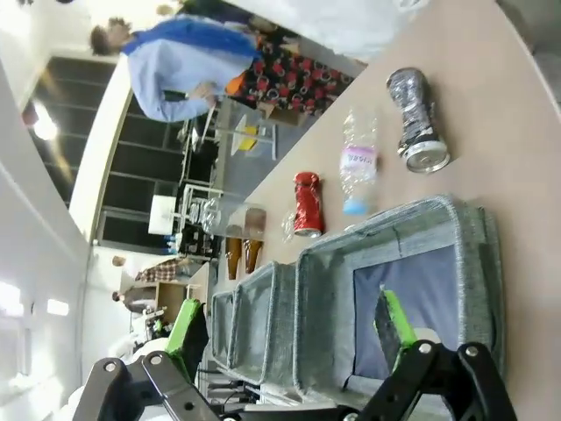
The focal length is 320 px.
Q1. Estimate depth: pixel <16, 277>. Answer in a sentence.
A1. It's 238.0 centimeters away.

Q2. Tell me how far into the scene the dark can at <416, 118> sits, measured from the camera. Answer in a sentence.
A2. It's 33.9 centimeters away.

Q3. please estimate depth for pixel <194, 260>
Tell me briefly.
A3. Looks like 535.0 centimeters.

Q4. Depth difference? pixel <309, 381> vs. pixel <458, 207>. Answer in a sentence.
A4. Pixel <309, 381> is 17.6 centimeters farther back.

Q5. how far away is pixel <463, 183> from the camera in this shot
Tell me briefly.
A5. Roughly 31.3 centimeters.

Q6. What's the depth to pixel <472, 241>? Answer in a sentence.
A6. It's roughly 24.6 centimeters from the lens.

